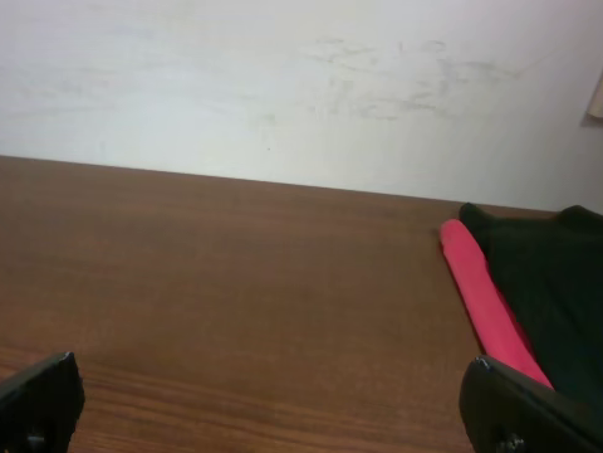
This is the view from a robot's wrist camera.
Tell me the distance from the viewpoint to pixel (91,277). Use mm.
391mm

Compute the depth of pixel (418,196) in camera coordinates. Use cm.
63.0cm

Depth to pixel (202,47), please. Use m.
0.547m

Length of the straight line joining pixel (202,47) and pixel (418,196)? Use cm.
38.0cm

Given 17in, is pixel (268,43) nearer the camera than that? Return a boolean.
false

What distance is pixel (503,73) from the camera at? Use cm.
54.1cm

